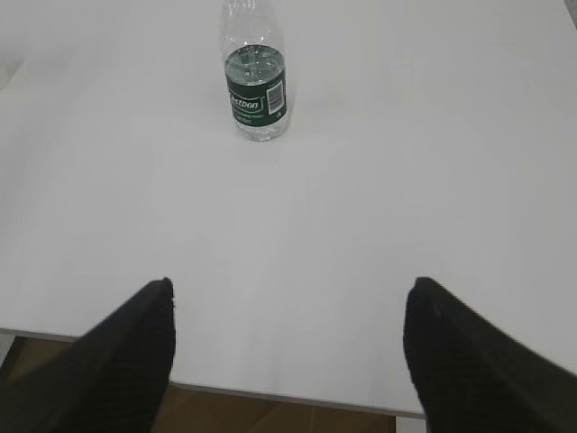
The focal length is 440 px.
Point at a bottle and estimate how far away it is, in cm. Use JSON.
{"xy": [251, 35], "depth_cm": 38.3}
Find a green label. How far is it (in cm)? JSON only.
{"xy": [259, 105], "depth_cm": 43.0}
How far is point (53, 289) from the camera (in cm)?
38.0
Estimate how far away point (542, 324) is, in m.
0.34
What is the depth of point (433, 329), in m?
0.10
